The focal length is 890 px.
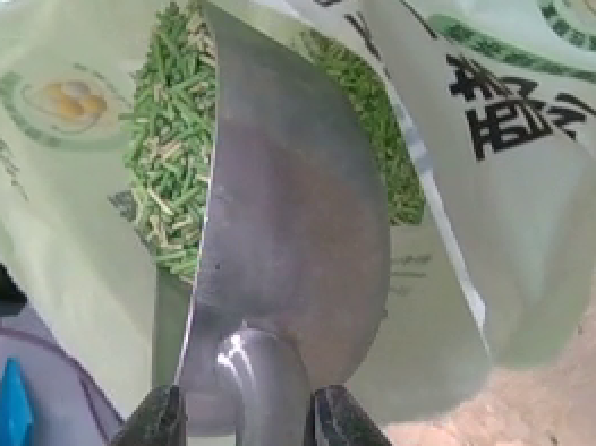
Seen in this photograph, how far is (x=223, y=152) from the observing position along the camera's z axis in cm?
15.2

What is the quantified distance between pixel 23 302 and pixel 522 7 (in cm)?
58.1

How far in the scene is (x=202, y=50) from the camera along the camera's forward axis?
0.173m

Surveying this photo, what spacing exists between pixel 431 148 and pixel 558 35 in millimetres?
85

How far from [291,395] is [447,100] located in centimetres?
8.2

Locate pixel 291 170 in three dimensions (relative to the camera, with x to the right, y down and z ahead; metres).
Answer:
(-0.001, -0.009, 0.156)

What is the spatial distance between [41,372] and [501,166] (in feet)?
2.811

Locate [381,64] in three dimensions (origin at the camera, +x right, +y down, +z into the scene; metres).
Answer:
(0.016, -0.030, 0.176)

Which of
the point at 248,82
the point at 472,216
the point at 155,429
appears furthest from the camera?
the point at 472,216

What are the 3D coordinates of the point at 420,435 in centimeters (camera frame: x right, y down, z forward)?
(6.1, 10.7, 44.2)

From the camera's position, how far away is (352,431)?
0.117m

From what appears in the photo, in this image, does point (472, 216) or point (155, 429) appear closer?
point (155, 429)

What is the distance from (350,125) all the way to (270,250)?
32 millimetres

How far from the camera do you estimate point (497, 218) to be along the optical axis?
185mm

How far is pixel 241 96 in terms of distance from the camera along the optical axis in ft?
0.520

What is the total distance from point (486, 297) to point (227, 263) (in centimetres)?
5.7

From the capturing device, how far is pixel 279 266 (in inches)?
5.98

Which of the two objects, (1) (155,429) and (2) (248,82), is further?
(2) (248,82)

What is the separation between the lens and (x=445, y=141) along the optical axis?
0.183 m

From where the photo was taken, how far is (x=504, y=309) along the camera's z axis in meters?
0.180

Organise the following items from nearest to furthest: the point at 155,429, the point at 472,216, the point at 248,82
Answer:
the point at 155,429 → the point at 248,82 → the point at 472,216

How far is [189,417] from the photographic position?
0.142 metres
